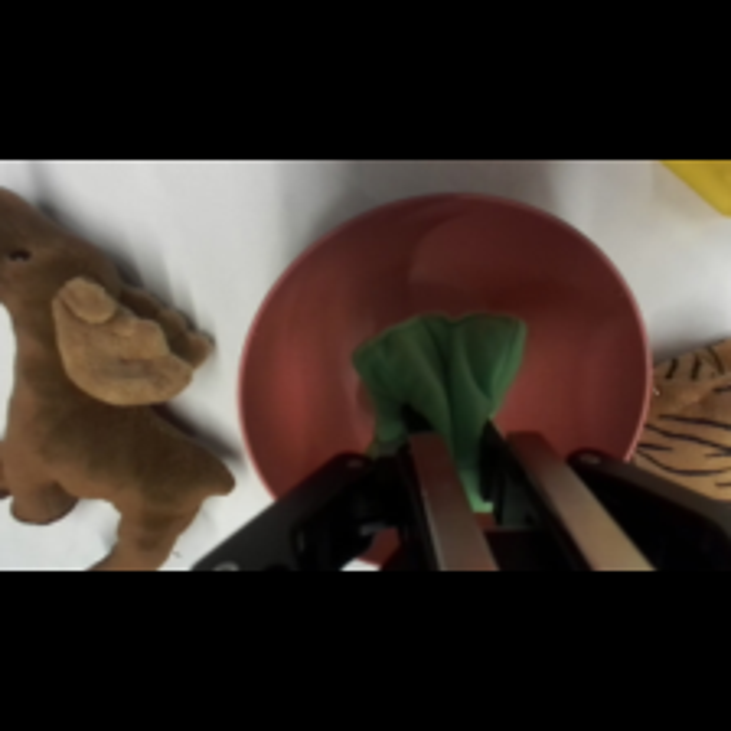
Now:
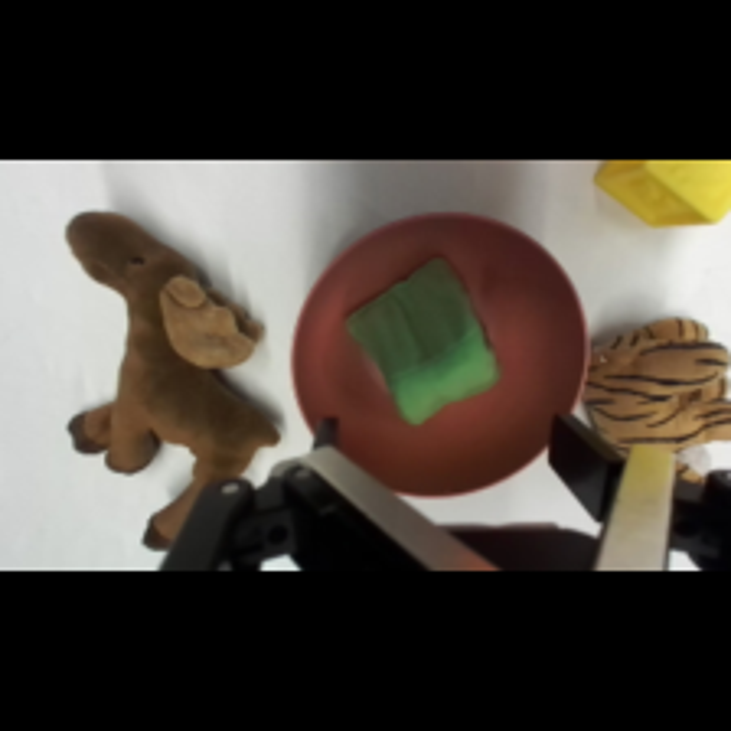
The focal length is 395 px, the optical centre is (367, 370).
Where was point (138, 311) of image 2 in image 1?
[25, 326]
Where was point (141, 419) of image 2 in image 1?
[39, 470]
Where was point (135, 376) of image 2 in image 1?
[25, 415]
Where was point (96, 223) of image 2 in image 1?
out of view
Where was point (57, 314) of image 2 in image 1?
out of view
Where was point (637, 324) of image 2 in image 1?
[696, 343]
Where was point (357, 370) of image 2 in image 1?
[334, 398]
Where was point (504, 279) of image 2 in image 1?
[530, 284]
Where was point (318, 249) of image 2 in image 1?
[282, 240]
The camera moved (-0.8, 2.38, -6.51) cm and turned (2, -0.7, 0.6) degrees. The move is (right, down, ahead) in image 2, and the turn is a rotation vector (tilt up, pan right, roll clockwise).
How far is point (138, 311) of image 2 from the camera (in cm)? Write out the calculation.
In image 1: (25, 326)
Lens distortion: small
Corrected for the turn = (25, 326) rotated by (-2, 0.7, -0.6) degrees = (34, 344)
Disparity in x = 34 - 138 = -104 px
Pixels from centre = 34 - 367 = -333 px
Depth = (focal length × move right - pixels from centre × move ahead) / disparity = (395 × (-0.8) - (-333) × (-6.51)) / (-104) = (-316 - 2167.83) / (-104) = -2483.83 / (-104) = 23.9 cm
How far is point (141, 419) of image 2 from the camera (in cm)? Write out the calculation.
In image 1: (39, 470)
Lens distortion: small
Corrected for the turn = (39, 470) rotated by (-2, 0.7, -0.6) degrees = (45, 487)
Disparity in x = 45 - 141 = -96 px
Pixels from centre = 45 - 367 = -322 px
Depth = (focal length × move right - pixels from centre × move ahead) / disparity = (395 × (-0.8) - (-322) × (-6.51)) / (-96) = (-316 - 2096.22) / (-96) = -2412.22 / (-96) = 25.1 cm
